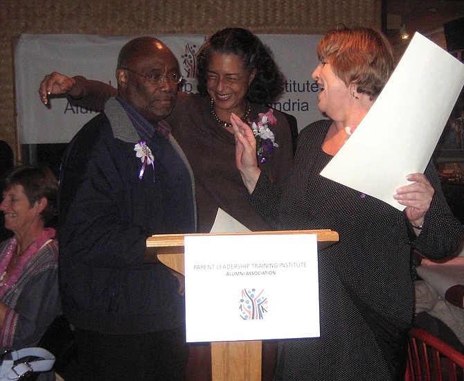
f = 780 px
How long is the eyeglasses at (158, 77) physically in cm? A rough figure will do. Don't use digits. Answer: seventeen centimetres
Which of the woman with curly dark hair at (210, 119) and the white banner at (104, 69) is the camera farther from? Answer: the white banner
